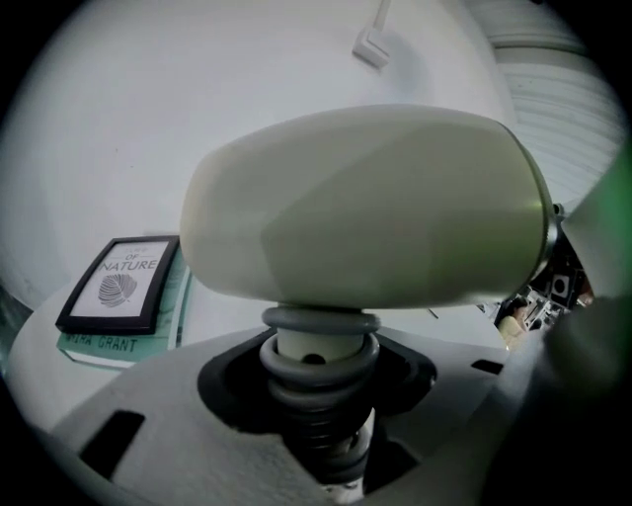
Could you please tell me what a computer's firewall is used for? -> Blocking unwanted network traffic
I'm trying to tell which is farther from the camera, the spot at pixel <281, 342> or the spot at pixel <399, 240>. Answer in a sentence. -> The spot at pixel <281, 342> is further.
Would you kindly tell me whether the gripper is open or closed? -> I can't tell, as no gripper fingers or jaws can be clearly made out in this view.
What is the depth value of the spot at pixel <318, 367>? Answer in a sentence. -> Its depth is about 6.1 cm.
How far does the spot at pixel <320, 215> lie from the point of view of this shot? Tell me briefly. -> 4.9 cm from the camera.
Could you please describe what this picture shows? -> A wide-angle view shows a large, pale, rounded device part on a grey-ringed neck in front of a white surface, with a black-framed leaf print resting on a green book at the left and some cluttered items at the right.
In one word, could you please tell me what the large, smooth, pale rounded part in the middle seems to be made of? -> Plastic
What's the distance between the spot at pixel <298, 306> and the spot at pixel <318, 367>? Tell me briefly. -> Roughly 3.1 cm.
